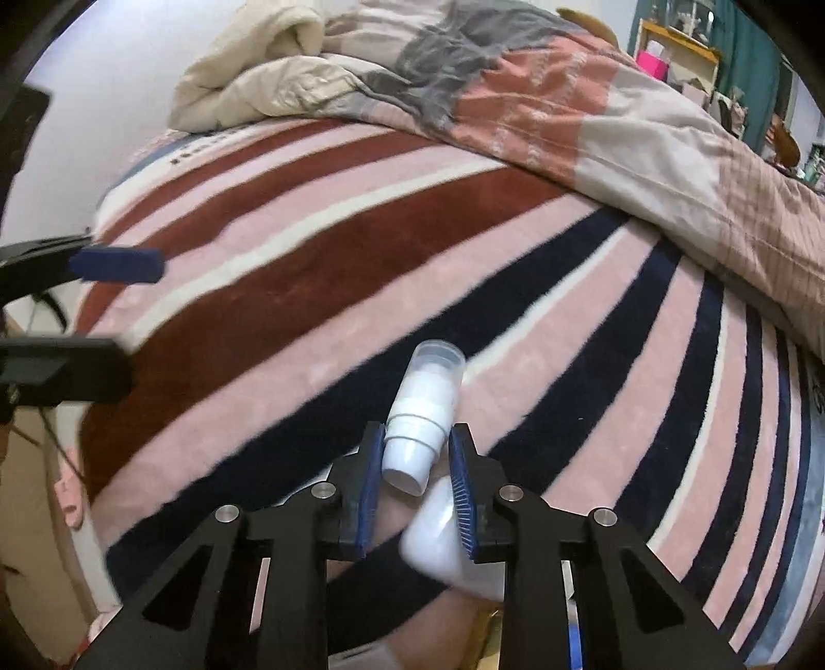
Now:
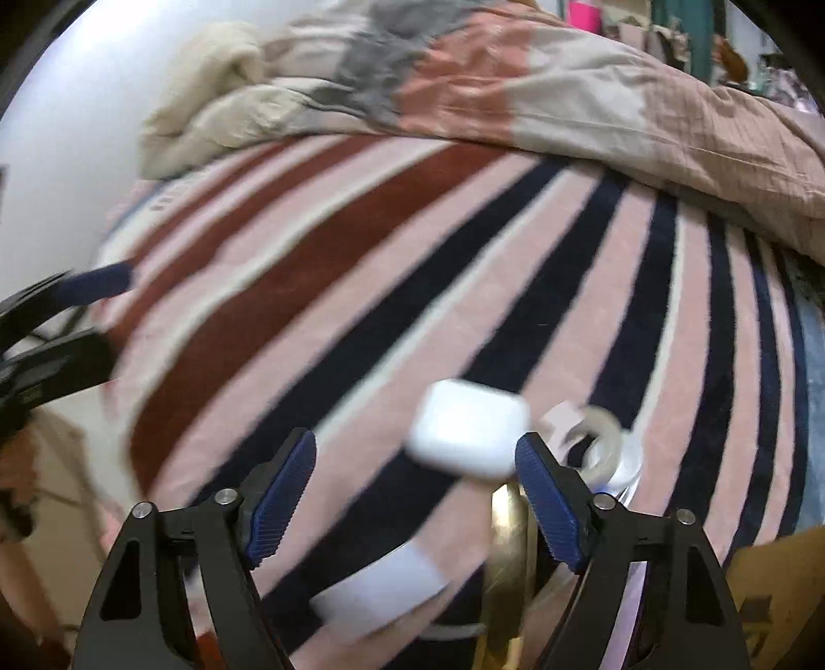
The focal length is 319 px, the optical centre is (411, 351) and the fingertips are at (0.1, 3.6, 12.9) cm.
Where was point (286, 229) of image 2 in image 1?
[297, 223]
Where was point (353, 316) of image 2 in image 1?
[358, 358]
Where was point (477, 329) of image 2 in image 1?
[505, 411]
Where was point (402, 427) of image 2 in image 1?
[398, 523]
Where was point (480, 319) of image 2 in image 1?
[510, 400]
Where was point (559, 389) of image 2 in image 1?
[584, 499]
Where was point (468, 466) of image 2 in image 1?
[465, 585]
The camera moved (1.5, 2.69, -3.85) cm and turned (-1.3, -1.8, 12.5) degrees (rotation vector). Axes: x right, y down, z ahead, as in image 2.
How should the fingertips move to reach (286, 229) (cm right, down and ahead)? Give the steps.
Same point in image 1: (297, 223)
Lens distortion: too large to triangulate
Estimated depth: about 25.2 cm
Right of the camera: about -11.1 cm
Down from the camera: about -10.8 cm
From the fingertips = (right, down, depth) - fingertips = (-11.1, -10.8, 25.2) - (0.1, 3.6, 12.9) = (-11.2, -14.4, 12.3) cm
Would the fingertips close on that exact spot? no
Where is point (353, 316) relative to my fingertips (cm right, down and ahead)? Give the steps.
Same point in image 1: (358, 358)
Lens distortion: small
Without the rotation = (358, 358) rotated by (1.3, 1.8, -12.5) degrees = (370, 361)
Parallax in y = 361 - 316 = 45 px
Pixels from centre = 361 - 351 = 10 px
Depth = (focal length * move down - pixels from centre * move ahead) / parallax = (319 * 2.69 - 10 * (-3.85)) / 45 = (858.11 - (-38.5)) / 45 = 896.61 / 45 = 19.9 cm
Right of the camera = (x - centre x) * depth / focal length = (353 - 411) * 19.9 / 319 = -3.6 cm
Down from the camera = (y - centre y) * depth / focal length = (316 - 351) * 19.9 / 319 = -2.2 cm
From the fingertips = (right, down, depth) - fingertips = (-3.6, -2.2, 19.9) - (0.1, 3.6, 12.9) = (-3.7, -5.8, 7.0) cm
Would the fingertips close on that exact spot? no
